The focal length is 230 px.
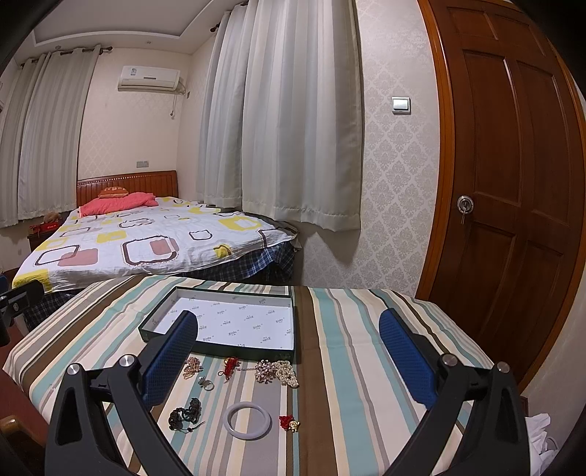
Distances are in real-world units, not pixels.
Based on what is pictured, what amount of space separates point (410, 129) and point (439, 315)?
2.421 ft

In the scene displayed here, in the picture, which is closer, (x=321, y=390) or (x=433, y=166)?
(x=321, y=390)

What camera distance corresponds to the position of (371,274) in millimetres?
1020

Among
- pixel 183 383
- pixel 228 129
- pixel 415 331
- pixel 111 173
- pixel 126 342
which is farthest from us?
pixel 111 173

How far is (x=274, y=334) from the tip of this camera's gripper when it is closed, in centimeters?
37.9

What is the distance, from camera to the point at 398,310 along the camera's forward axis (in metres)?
0.58

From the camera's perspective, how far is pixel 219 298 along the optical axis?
0.58 metres

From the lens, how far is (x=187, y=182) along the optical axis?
97.29 inches

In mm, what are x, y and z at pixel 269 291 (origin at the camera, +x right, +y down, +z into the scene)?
(-52, 124, 679)

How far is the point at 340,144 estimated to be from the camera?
0.89 m

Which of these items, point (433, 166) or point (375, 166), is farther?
point (375, 166)

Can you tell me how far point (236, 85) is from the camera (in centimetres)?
126.5

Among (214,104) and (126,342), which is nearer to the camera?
(126,342)

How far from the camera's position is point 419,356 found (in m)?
0.07

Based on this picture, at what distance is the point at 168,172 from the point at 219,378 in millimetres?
2919

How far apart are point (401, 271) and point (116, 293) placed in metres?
1.11

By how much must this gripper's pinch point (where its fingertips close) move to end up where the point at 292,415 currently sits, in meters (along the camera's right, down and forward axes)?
(0.008, 0.216, 0.147)

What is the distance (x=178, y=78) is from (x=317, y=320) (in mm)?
3250

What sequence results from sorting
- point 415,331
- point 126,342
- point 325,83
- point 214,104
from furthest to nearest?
point 214,104 > point 325,83 > point 415,331 > point 126,342

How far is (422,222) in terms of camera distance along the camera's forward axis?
2.631ft

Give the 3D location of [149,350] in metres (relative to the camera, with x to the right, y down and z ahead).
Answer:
(-0.056, 0.041, 0.072)

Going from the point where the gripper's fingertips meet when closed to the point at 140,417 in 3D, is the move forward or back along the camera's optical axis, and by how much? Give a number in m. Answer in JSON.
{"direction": "back", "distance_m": 0.089}

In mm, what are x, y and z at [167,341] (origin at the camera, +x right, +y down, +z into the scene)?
(-51, 39, 81)

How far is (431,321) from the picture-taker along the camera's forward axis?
0.52m

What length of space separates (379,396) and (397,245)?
736 millimetres

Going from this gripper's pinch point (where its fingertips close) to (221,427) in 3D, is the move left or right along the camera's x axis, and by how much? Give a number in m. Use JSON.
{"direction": "left", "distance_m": 0.096}

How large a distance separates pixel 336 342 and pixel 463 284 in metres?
0.66
